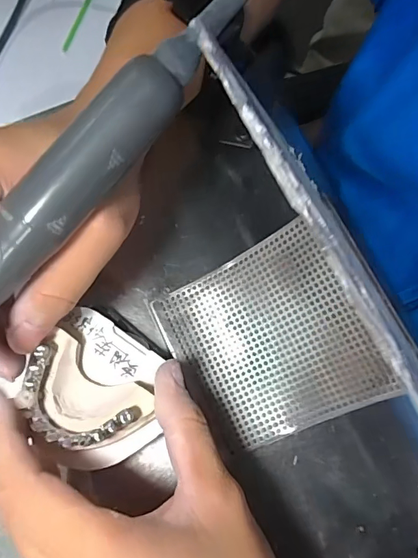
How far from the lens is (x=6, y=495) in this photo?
0.152 meters

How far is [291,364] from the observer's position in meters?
0.249

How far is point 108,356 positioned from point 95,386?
0.70 inches

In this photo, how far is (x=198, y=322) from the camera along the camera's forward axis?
0.262 m

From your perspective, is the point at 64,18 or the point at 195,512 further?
the point at 64,18

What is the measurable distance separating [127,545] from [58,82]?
28.6 cm

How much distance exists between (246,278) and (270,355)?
4.5 centimetres

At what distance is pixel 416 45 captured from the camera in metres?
0.252

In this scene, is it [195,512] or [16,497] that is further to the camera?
[195,512]

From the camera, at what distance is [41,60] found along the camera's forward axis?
305 millimetres

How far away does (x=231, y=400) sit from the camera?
25.3 cm

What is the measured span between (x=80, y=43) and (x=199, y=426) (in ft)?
0.896

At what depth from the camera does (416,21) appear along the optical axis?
0.252 meters

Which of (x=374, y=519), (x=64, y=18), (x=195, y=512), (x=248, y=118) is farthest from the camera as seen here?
(x=64, y=18)

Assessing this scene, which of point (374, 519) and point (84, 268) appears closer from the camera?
point (84, 268)

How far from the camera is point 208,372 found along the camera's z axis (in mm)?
256

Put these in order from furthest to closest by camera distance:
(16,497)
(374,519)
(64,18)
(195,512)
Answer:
(64,18) > (374,519) > (195,512) > (16,497)

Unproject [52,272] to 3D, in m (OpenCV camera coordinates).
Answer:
(-0.065, -0.003, 0.179)

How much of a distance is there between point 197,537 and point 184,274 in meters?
0.145

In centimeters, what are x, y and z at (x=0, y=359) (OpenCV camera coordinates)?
(-9.3, 3.6, 19.0)

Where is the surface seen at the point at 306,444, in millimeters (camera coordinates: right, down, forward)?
(53, 93, 259)

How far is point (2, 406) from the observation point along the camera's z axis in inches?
6.98

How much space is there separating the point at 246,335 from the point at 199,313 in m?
0.030
